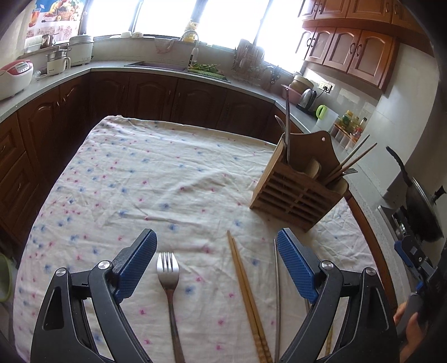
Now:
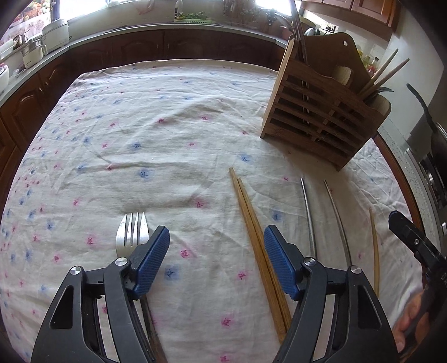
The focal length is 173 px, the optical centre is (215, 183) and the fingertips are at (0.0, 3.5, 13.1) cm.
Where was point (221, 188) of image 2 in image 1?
[221, 243]
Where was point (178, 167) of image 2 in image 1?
[195, 226]
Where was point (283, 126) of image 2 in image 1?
[266, 203]
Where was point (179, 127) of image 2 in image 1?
[195, 195]
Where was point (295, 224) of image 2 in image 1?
[266, 268]
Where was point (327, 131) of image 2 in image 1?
[297, 207]
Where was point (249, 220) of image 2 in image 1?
[237, 263]
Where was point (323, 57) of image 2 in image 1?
[303, 151]
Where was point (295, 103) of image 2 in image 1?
[276, 189]
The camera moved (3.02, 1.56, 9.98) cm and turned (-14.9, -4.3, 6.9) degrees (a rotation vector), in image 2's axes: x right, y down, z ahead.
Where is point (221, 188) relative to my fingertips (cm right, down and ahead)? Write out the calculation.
Match in image 1: (221, 243)
Lens distortion: small
Without the rotation = (221, 243) rotated by (14.9, 4.3, -6.9) degrees = (238, 194)
Shift in x = 238 − 221 = 17 px
Pixels from centre = 238 − 215 = 23 px
Depth = (focal length × move right − pixels from centre × move ahead) ÷ shift = (173 × 3.02 − 23 × 9.98) ÷ 17 = (522.46 − 229.54) ÷ 17 = 292.92 ÷ 17 = 17.2 cm
Right of the camera = (x − centre x) × depth ÷ focal length = (221 − 215) × 17.2 ÷ 173 = 0.6 cm
Down from the camera = (y − centre y) × depth ÷ focal length = (188 − 183) × 17.2 ÷ 173 = 0.5 cm
From the fingertips = (right, down, depth) − fingertips = (0.6, 0.5, 17.2) − (0.0, 3.5, 13.1) = (0.6, -3.0, 4.1) cm
Between the fingers? no
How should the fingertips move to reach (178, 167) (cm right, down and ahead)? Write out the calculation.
Match in image 1: (195, 226)
Lens distortion: small
Without the rotation = (195, 226) rotated by (14.9, 4.3, -6.9) degrees = (211, 181)
Shift in x = 211 − 178 = 33 px
Pixels from centre = 211 − 215 = -4 px
Depth = (focal length × move right − pixels from centre × move ahead) ÷ shift = (173 × 3.02 − (-4) × 9.98) ÷ 33 = (522.46 − (-39.92)) ÷ 33 = 562.38 ÷ 33 = 17.0 cm
Right of the camera = (x − centre x) × depth ÷ focal length = (178 − 215) × 17.0 ÷ 173 = -3.6 cm
Down from the camera = (y − centre y) × depth ÷ focal length = (167 − 183) × 17.0 ÷ 173 = -1.6 cm
From the fingertips = (right, down, depth) − fingertips = (-3.6, -1.6, 17.0) − (0.0, 3.5, 13.1) = (-3.6, -5.1, 3.9) cm
Between the fingers? no
